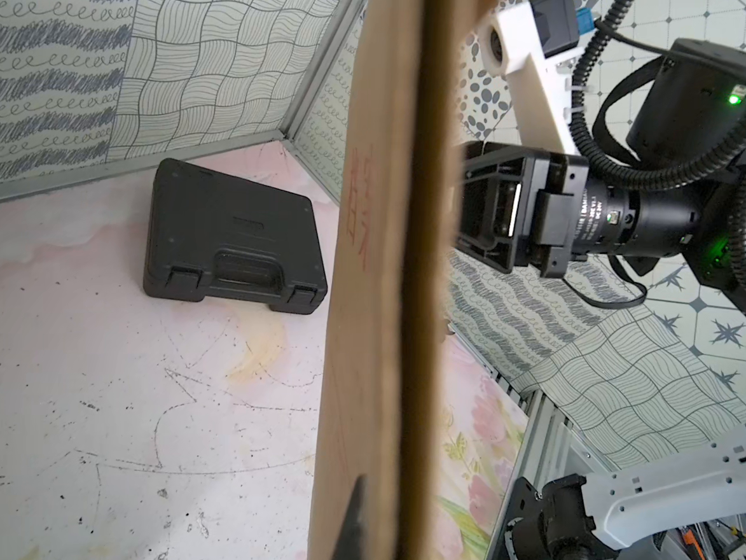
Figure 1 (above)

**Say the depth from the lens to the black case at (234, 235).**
Around 22.6 inches

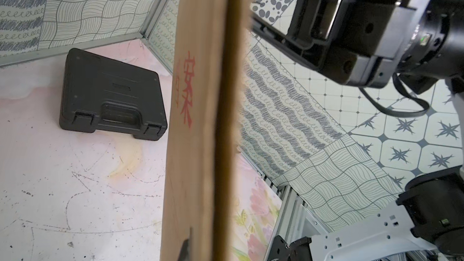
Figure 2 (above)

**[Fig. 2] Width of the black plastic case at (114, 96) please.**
Around 8.9 inches

